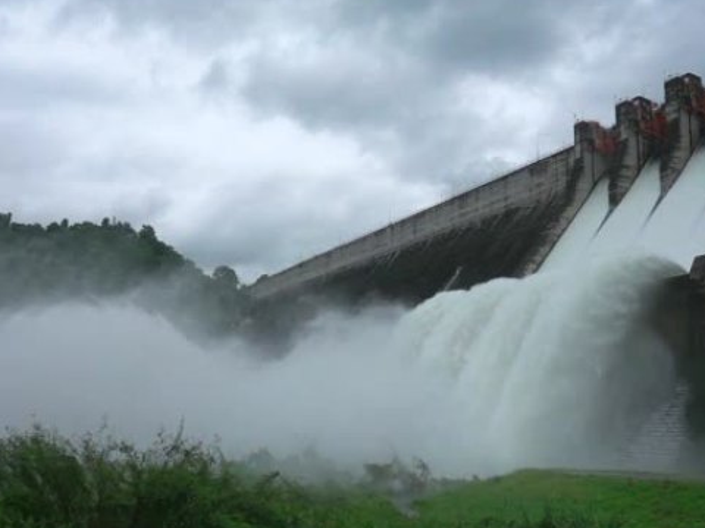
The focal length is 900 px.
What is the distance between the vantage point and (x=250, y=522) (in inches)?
412

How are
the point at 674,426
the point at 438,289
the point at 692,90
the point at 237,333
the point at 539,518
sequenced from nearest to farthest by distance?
the point at 539,518 → the point at 674,426 → the point at 692,90 → the point at 438,289 → the point at 237,333

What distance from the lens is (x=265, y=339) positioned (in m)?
43.9

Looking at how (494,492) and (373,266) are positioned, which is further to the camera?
(373,266)

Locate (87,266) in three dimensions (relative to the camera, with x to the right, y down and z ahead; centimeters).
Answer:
(-1205, 10, 4049)

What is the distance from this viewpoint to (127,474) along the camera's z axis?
395 inches

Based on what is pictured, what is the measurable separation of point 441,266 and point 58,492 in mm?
27049

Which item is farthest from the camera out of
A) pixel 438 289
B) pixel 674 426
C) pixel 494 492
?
pixel 438 289

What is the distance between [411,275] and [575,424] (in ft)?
61.5

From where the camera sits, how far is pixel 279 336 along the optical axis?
4267cm

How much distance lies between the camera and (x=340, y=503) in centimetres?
1374

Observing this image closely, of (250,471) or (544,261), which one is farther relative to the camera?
(544,261)

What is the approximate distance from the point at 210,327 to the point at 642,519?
110 feet

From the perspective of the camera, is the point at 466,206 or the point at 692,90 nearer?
the point at 692,90

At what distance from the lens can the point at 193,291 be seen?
43530mm

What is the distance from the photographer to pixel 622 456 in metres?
18.4

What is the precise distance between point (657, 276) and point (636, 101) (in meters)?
11.8

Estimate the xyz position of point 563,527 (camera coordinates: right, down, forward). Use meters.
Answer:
(2.35, 2.94, 10.10)

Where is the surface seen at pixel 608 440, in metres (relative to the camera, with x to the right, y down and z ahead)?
(5.37, 3.71, 19.02)

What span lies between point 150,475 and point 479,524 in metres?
4.43

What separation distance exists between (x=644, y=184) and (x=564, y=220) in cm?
291

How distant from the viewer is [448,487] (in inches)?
622

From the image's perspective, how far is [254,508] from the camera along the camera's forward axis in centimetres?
1058
